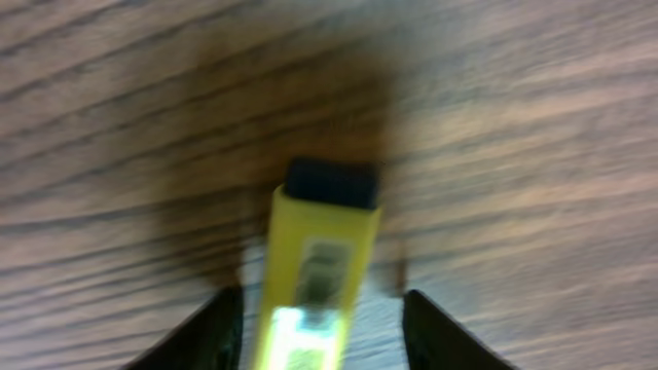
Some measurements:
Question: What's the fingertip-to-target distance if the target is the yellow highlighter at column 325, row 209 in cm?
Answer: 3.6

